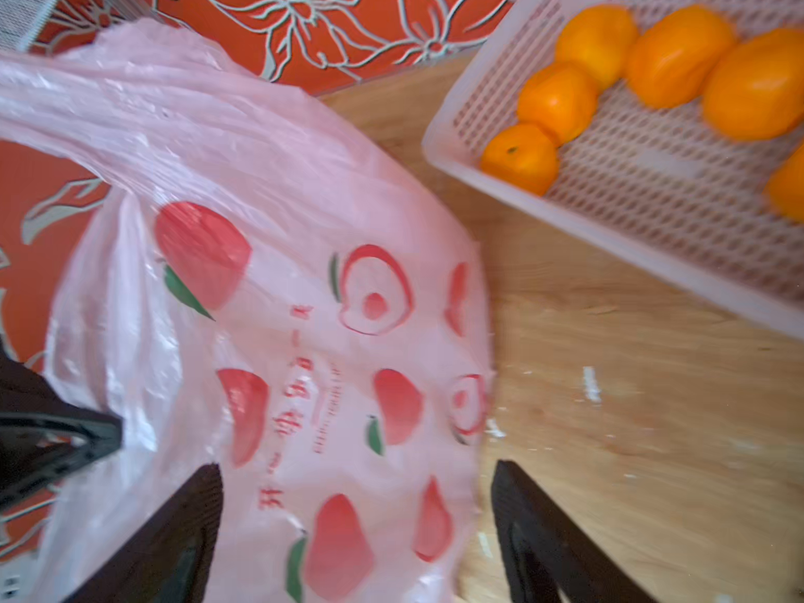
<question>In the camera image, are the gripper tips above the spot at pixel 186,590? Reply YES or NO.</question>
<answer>YES</answer>
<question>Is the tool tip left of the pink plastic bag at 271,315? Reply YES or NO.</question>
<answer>NO</answer>
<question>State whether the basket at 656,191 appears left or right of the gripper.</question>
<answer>Right</answer>
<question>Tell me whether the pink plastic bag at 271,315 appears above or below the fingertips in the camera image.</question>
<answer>Above</answer>
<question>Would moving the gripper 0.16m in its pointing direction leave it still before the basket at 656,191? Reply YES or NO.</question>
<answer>YES</answer>
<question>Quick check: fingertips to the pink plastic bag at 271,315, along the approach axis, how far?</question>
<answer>3.9in</answer>
